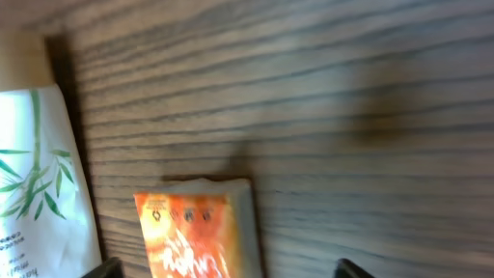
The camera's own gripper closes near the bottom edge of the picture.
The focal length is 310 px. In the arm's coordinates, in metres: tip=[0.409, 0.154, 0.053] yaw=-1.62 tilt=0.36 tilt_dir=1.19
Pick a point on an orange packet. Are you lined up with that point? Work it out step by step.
Orange packet: at (196, 214)
Where the gripper would land: (269, 198)
Offset right in the picture ≈ -0.025 m
Offset up in the picture ≈ 0.000 m
Picture right, in the arm's axes = (cos(yaw), sin(yaw)) = (cos(-1.62), sin(-1.62)) = (-0.049, -0.999)
Picture up, in the arm's axes = (-sin(yaw), cos(yaw)) = (0.999, -0.049)
Move = offset right · picture right + offset up · picture up = -0.025 · (-0.049, -0.999) + 0.000 · (0.999, -0.049) = (0.001, 0.025) m
New position = tip + move = (0.409, 0.154) + (0.001, 0.025) = (0.410, 0.179) m
Length of the move = √(0.001² + 0.025²) = 0.025 m
Lined up (within 0.02 m)? 0.025 ≥ 0.02, so no
